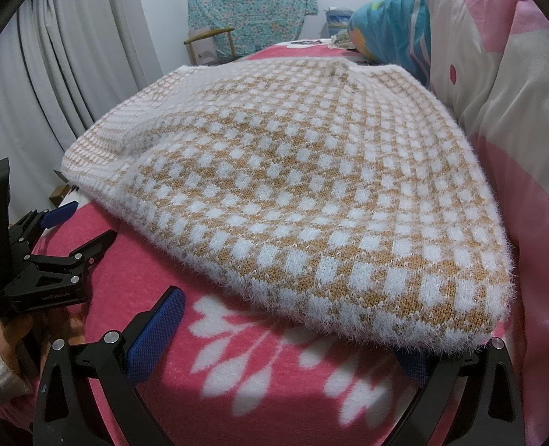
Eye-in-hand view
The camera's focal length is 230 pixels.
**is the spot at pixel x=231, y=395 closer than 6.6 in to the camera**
Yes.

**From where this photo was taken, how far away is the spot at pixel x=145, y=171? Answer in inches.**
It's roughly 4.2 in from the lens.

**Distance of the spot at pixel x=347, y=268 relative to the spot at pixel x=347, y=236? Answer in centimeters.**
It comes to 1.5 cm.

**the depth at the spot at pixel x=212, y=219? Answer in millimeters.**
94 mm.

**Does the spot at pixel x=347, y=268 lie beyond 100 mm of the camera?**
No.

